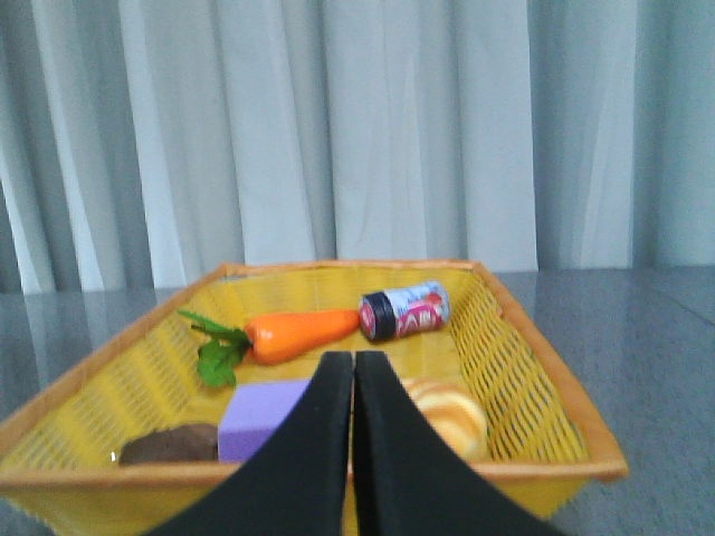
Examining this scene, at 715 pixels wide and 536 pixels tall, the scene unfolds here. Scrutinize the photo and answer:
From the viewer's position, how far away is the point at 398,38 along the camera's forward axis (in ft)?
2.17

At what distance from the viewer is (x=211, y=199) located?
29.54 inches

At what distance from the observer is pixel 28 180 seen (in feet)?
2.43

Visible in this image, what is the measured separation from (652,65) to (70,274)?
0.82 m

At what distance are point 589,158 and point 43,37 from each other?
679 millimetres

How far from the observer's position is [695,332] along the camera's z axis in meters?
0.52

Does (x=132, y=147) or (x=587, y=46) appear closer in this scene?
(x=587, y=46)

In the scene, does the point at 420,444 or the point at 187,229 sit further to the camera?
the point at 187,229

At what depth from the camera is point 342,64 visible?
665 millimetres

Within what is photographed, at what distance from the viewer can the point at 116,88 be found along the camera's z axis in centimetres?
71.4

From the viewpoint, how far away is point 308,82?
0.69 meters

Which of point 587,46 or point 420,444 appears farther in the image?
point 587,46

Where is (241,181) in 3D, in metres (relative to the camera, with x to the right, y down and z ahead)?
(-0.144, -0.095, 0.709)

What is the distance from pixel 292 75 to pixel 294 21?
0.06 metres

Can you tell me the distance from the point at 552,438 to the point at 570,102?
1.736 ft

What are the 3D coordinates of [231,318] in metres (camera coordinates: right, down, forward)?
(-0.118, 0.062, 0.533)

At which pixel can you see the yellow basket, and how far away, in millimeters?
[547,373], 306 millimeters

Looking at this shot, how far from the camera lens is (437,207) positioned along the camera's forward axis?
2.416 feet
